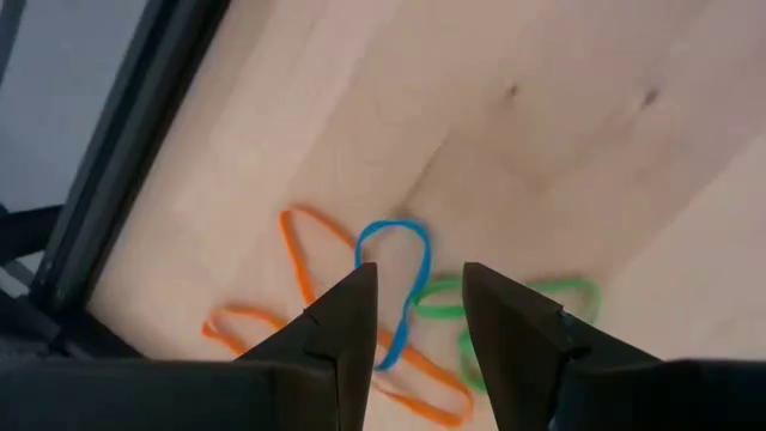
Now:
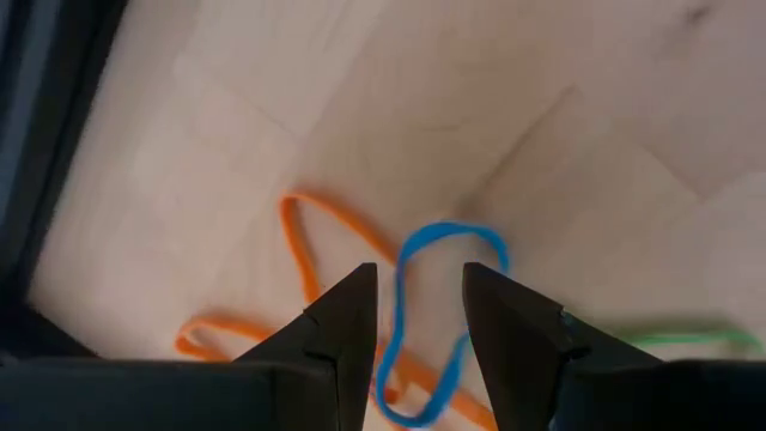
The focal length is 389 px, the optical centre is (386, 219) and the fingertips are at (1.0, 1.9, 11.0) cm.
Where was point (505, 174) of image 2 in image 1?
[421, 187]
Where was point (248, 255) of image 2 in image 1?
[257, 256]
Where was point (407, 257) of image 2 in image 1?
[362, 244]
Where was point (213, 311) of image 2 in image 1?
[231, 302]
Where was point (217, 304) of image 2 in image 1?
[233, 296]
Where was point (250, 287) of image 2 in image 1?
[258, 281]
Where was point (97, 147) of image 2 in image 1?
[153, 192]
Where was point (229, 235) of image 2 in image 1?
[244, 242]
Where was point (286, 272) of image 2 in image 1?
[284, 266]
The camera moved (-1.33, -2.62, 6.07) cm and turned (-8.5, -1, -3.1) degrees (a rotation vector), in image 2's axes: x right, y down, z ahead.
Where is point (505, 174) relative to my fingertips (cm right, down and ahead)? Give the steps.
Same point in image 1: (421, 187)
Lens distortion: small
Without the rotation = (421, 187) rotated by (8.5, 1, 3.1) degrees = (432, 130)
Shift in x = 432 − 505 = -73 px
Pixels from centre = 432 − 386 = 46 px
Depth = (focal length × move right − pixels from centre × move ahead) ÷ shift = (389 × (-1.33) − 46 × 6.07) ÷ (-73) = (-517.37 − 279.22) ÷ (-73) = -796.59 ÷ (-73) = 10.9 cm
Right of the camera = (x − centre x) × depth ÷ focal length = (505 − 386) × 10.9 ÷ 389 = 3.3 cm
Down from the camera = (y − centre y) × depth ÷ focal length = (174 − 219) × 10.9 ÷ 389 = -1.3 cm
From the fingertips = (right, down, depth) − fingertips = (3.3, -1.3, 10.9) − (1.0, 1.9, 11.0) = (2.3, -3.2, -0.1) cm
Between the fingers? no
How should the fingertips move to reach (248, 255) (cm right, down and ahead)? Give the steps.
Same point in image 1: (257, 256)
Lens distortion: small
Without the rotation = (257, 256) rotated by (8.5, 1, 3.1) degrees = (264, 191)
Shift in y = 191 − 255 = -64 px
Pixels from centre = 191 − 219 = -28 px
Depth = (focal length × move down − pixels from centre × move ahead) ÷ shift = (389 × (-2.62) − (-28) × 6.07) ÷ (-64) = (-1019.18 − (-169.96)) ÷ (-64) = -849.22 ÷ (-64) = 13.3 cm
Right of the camera = (x − centre x) × depth ÷ focal length = (248 − 386) × 13.3 ÷ 389 = -4.7 cm
Down from the camera = (y − centre y) × depth ÷ focal length = (255 − 219) × 13.3 ÷ 389 = 1.2 cm
From the fingertips = (right, down, depth) − fingertips = (-4.7, 1.2, 13.3) − (1.0, 1.9, 11.0) = (-5.7, -0.7, 2.3) cm
Between the fingers? no
